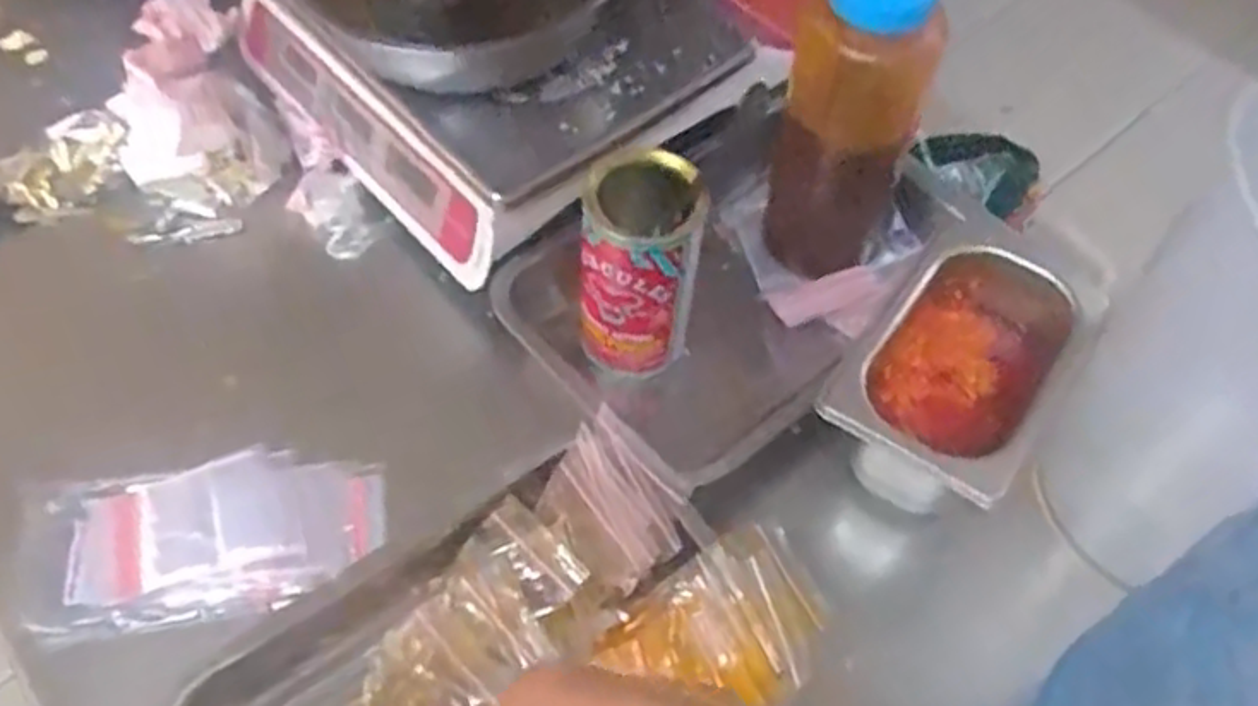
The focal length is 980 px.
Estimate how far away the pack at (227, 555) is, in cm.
59.6
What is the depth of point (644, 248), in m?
0.579
